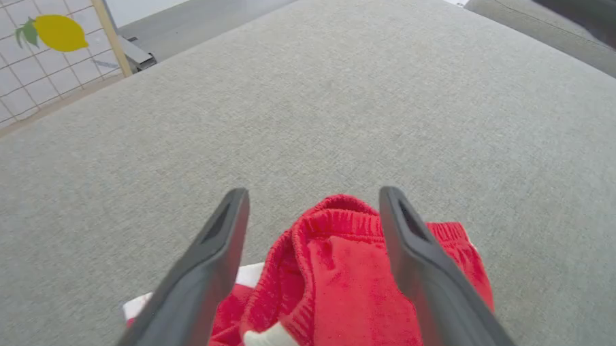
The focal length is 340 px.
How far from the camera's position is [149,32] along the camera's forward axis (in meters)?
1.02

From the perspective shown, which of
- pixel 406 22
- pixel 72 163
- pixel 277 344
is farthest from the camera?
pixel 406 22

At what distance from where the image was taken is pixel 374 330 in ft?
0.46

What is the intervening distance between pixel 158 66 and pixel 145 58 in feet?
1.84

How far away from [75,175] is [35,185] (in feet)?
0.09

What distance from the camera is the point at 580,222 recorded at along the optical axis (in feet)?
0.82

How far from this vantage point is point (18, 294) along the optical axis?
184 mm

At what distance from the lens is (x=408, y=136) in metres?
0.28

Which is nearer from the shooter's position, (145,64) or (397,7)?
(397,7)

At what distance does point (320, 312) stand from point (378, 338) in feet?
0.09

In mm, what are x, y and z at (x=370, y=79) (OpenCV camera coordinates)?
(62, -94, 333)

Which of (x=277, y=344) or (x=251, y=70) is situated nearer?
(x=277, y=344)

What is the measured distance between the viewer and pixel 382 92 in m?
0.32

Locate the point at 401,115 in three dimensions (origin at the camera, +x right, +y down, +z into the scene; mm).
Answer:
(85, -53, 301)

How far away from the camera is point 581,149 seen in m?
0.30

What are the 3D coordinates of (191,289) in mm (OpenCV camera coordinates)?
(-25, 24, 69)

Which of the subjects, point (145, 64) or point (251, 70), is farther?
point (145, 64)

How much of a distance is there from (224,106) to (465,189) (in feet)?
0.70

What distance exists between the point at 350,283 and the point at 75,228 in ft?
0.61

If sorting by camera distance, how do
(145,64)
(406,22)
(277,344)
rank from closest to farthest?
(277,344) < (406,22) < (145,64)

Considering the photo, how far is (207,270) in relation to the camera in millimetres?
75

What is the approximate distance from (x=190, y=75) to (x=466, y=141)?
27.1cm

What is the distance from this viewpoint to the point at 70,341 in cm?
17.1
